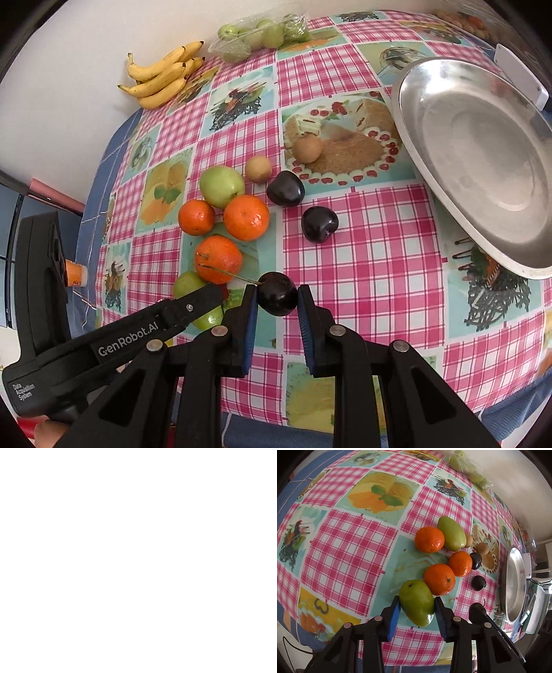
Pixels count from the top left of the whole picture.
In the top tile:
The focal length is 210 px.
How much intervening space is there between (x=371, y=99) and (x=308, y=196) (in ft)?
0.43

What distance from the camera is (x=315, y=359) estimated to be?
2.53 inches

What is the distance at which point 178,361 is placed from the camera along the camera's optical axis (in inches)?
2.44

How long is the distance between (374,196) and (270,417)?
7.98 inches

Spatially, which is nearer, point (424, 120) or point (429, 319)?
point (429, 319)

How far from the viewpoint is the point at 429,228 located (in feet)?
0.41

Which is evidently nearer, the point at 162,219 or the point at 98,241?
the point at 162,219

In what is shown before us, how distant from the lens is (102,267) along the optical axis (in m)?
0.32

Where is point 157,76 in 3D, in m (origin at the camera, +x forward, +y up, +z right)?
(0.322, 0.366, -0.267)

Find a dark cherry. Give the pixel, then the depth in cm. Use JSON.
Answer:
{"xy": [277, 293], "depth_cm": 11.1}

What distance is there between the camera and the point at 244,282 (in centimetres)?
17.7

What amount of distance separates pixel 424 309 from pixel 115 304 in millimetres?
406

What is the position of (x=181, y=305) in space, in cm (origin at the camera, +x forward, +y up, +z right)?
(12.2, -4.4, -6.0)

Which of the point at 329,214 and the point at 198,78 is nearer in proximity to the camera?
the point at 329,214

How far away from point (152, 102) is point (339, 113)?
457mm

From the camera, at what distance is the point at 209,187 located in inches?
7.00

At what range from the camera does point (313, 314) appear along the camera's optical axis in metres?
0.09

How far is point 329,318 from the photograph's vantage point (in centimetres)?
8.6

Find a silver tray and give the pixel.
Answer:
[482,155]
